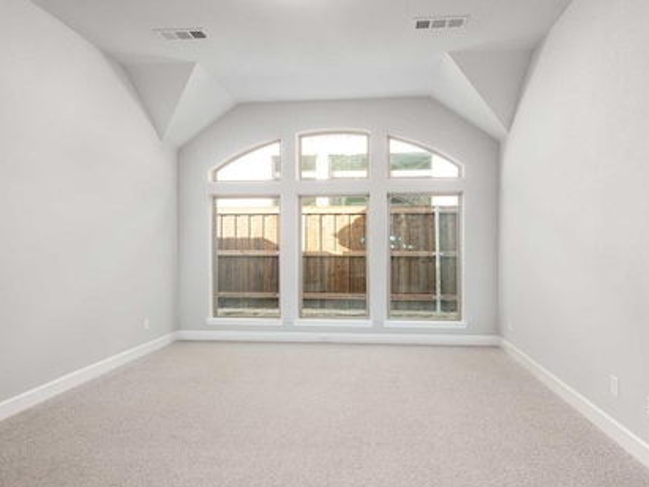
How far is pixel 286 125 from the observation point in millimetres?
5553

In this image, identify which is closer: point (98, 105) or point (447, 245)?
point (98, 105)

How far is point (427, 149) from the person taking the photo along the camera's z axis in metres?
5.45

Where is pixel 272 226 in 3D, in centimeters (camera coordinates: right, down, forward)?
(-64, -20, 573)

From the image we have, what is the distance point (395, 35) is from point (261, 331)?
3.45 meters

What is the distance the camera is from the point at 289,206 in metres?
5.59

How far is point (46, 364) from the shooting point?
335 centimetres

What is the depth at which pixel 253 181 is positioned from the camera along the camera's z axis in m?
5.64

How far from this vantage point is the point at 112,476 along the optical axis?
2.12 meters

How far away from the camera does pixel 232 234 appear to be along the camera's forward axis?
5778 mm

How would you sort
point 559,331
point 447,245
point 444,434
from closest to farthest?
point 444,434 < point 559,331 < point 447,245

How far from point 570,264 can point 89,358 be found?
12.4 feet

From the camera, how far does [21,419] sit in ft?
9.51

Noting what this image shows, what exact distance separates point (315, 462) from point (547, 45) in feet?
11.5

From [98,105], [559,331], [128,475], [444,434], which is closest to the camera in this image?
[128,475]

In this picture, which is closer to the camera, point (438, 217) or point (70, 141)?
point (70, 141)

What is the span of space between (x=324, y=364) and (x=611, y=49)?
10.5 feet

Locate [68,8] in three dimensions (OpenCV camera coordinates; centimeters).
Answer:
(-179, -164, 335)

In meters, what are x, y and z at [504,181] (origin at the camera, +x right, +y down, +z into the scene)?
(1.91, -0.66, 4.98)

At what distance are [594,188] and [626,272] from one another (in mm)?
620

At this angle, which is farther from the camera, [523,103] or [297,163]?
[297,163]

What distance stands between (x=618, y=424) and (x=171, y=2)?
383cm

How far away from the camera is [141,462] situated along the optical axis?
2272 mm
